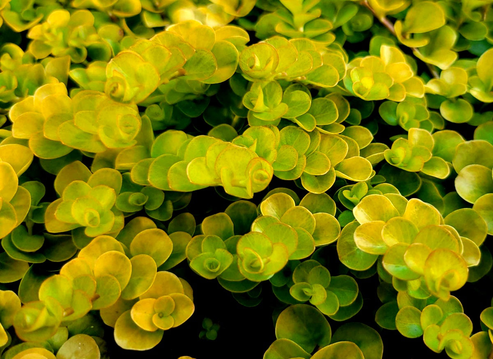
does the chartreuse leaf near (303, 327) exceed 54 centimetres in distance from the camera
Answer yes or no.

No.

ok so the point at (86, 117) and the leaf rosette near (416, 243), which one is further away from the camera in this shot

Comparing the point at (86, 117) with the leaf rosette near (416, 243), the object at greater depth is the point at (86, 117).

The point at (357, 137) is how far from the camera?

From the viewpoint of this photo, the point at (357, 137) is 25.7 centimetres away.

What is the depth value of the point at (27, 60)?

The distance from the camera to the point at (27, 60) is 28.5 centimetres.

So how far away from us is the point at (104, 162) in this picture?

The point at (104, 162) sits 24.6 centimetres from the camera.

